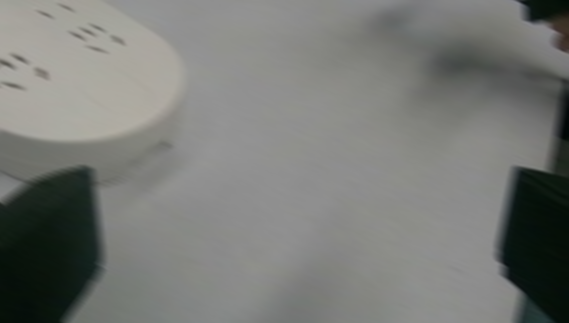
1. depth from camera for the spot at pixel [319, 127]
Approximately 253 mm
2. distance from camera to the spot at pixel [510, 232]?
Approximately 87 mm
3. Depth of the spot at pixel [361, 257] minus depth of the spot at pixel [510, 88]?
Approximately -157 mm
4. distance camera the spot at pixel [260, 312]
Approximately 166 mm
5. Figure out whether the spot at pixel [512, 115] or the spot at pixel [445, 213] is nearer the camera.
The spot at pixel [445, 213]
